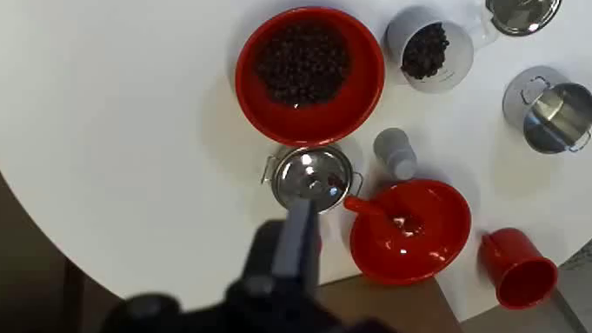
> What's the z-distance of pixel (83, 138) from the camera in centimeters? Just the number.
74.6
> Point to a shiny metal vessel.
(310, 177)
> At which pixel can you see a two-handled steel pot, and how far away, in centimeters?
(552, 117), 70.7 cm
